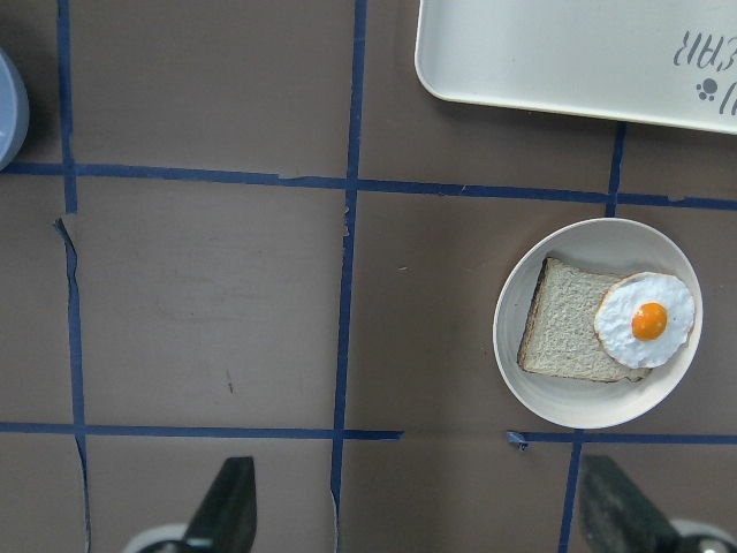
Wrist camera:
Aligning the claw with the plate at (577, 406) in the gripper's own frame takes 18.3 centimeters right and 10.5 centimeters down.
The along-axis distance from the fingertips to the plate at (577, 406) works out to 34.6 centimeters.
